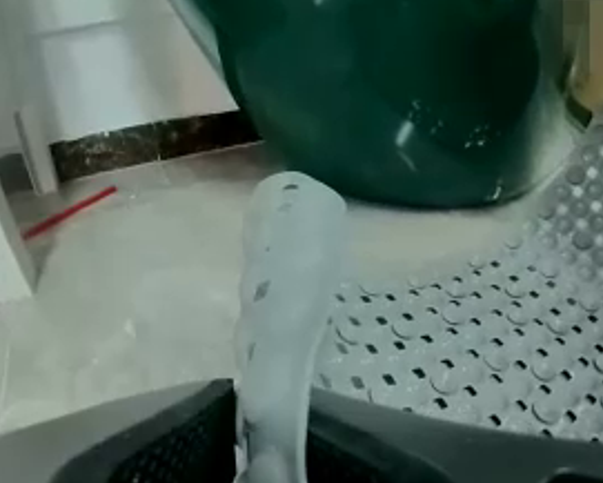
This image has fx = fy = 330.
1. Please report the distance between the lens and pixel (x=58, y=217). Give it in cm.
45.9
2. From pixel (x=3, y=406), how far is pixel (x=47, y=346)? Give it in cm.
6.8
3. Say the depth of pixel (x=47, y=346). Give it in cm.
24.2
